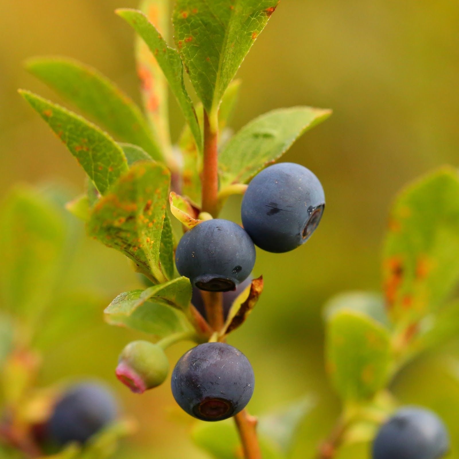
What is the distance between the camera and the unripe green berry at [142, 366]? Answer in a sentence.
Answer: That's 7.8 centimetres.
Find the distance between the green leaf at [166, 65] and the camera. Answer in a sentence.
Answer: Its depth is about 7.9 centimetres.
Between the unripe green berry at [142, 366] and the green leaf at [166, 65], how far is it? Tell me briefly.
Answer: ~2.6 centimetres
